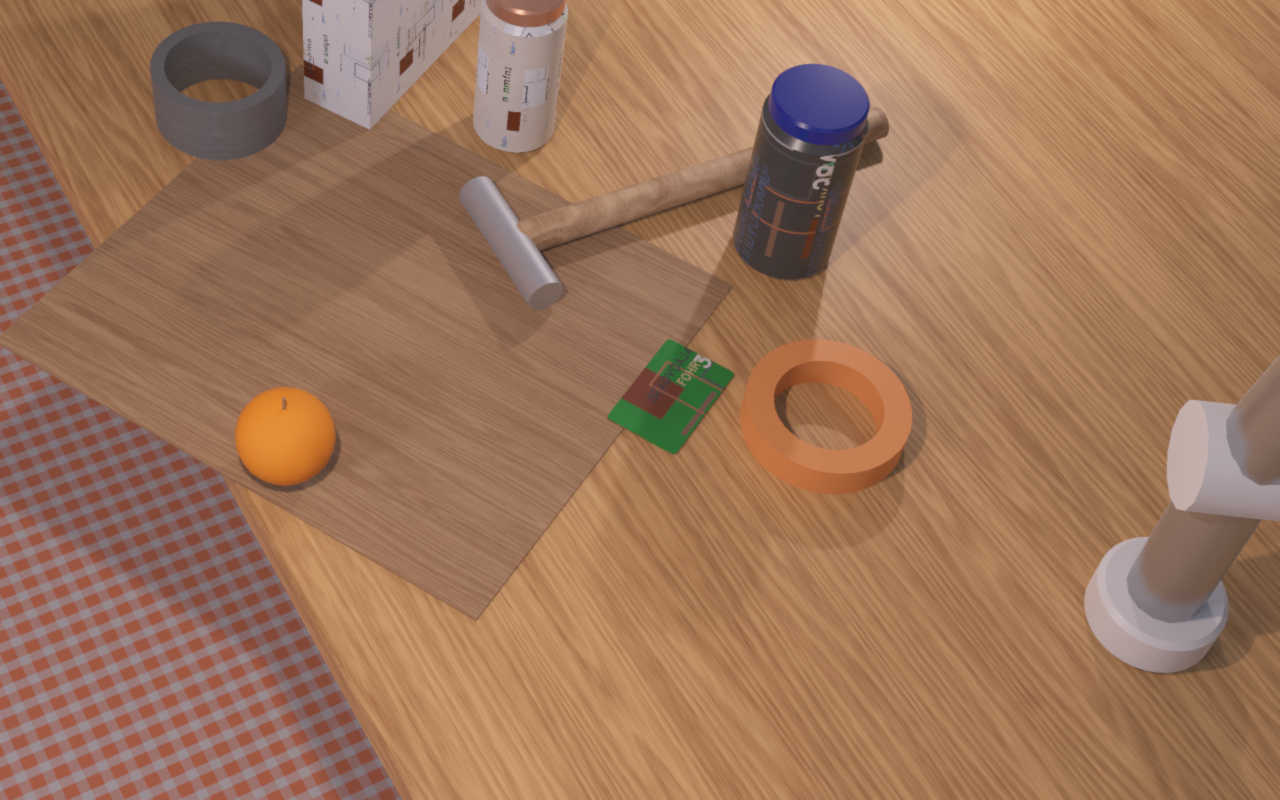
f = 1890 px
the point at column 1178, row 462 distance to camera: 1.11 metres
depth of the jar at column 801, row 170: 1.28 metres
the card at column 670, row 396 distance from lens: 1.29 metres
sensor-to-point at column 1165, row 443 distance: 1.32 metres
